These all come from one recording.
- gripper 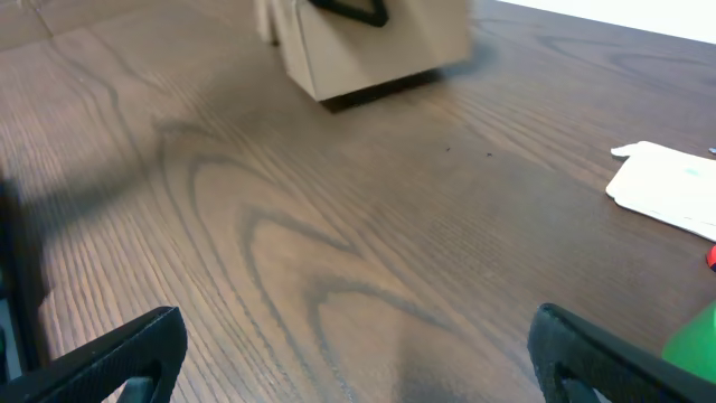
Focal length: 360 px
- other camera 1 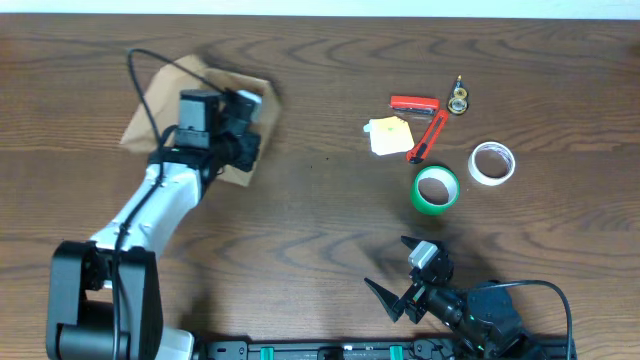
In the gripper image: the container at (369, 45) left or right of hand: Right
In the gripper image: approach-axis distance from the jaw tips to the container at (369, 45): 31.7 centimeters
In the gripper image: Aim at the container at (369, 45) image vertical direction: Up
